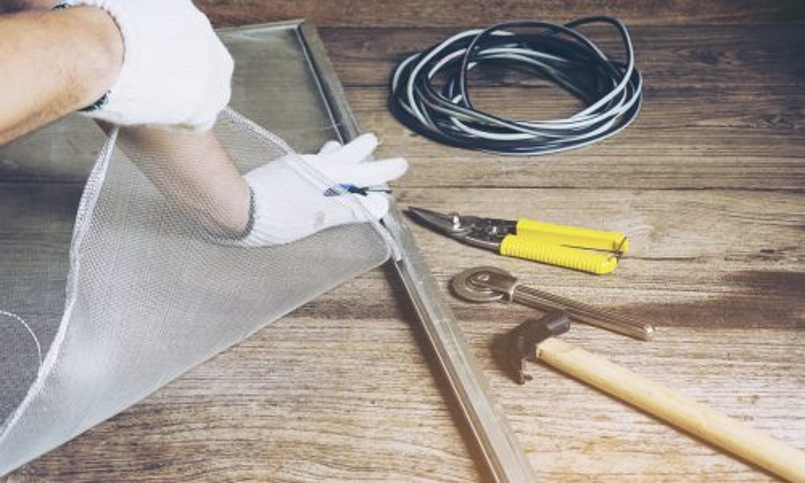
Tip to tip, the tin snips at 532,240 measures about 23 cm.
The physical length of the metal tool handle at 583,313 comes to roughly 15 cm.
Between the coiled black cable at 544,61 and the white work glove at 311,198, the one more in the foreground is the white work glove.
